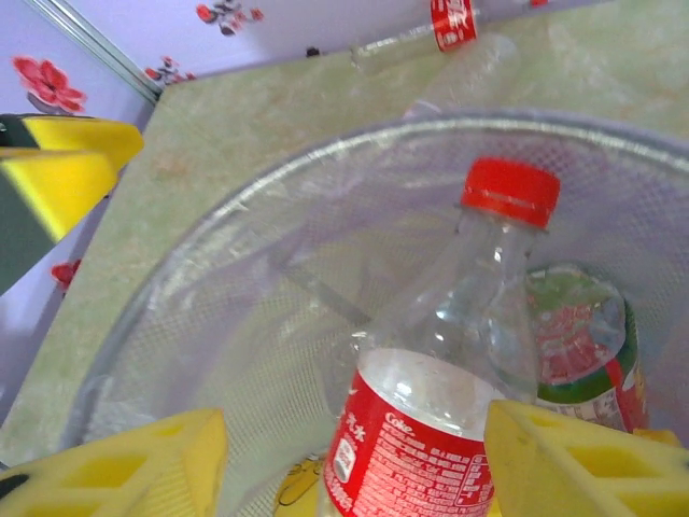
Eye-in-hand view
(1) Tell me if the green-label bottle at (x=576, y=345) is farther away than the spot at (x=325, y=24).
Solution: no
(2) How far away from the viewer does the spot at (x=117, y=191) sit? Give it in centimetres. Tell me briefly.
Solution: The camera is separated from the spot at (x=117, y=191) by 76.3cm.
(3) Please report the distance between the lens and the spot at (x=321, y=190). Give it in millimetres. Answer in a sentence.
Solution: The z-distance from the camera to the spot at (x=321, y=190) is 178mm.
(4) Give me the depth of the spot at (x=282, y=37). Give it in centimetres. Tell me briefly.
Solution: The spot at (x=282, y=37) is at a depth of 66.3cm.
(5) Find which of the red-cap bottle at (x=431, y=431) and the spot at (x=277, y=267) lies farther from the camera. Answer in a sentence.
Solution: Between the red-cap bottle at (x=431, y=431) and the spot at (x=277, y=267), the one lying at greater depth is the spot at (x=277, y=267).
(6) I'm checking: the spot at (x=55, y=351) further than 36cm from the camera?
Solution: yes
